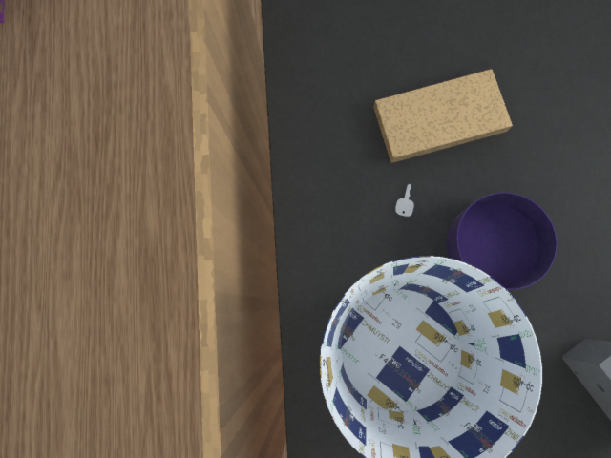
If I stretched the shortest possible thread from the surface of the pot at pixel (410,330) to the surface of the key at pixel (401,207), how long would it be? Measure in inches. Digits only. 4.2
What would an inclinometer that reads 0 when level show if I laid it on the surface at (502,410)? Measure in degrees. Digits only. 82
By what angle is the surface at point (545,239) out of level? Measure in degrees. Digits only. 89
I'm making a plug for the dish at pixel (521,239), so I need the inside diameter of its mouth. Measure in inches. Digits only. 5.1
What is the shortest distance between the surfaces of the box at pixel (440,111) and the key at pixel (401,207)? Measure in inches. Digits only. 1.5
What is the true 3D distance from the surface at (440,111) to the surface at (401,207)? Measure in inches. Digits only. 6.1
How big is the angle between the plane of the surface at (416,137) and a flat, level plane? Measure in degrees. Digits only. 0
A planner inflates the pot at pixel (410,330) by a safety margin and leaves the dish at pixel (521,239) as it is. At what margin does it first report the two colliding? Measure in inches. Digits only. 1.6
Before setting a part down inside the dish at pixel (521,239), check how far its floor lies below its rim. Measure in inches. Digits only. 2.1
